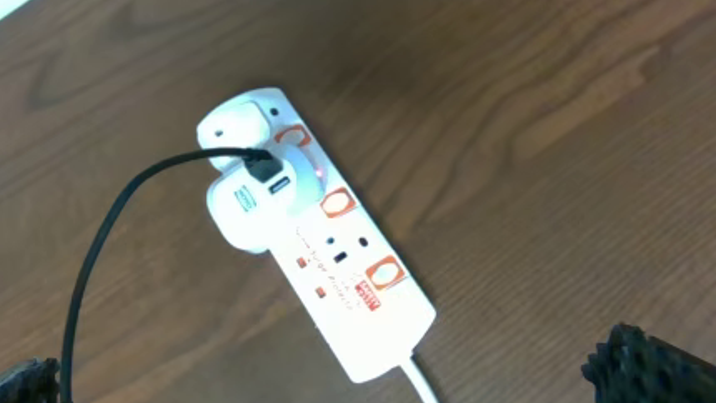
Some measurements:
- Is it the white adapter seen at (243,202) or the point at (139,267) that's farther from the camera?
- The point at (139,267)
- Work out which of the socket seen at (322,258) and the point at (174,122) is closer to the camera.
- The socket seen at (322,258)
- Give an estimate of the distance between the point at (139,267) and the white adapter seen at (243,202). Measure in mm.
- 117 mm
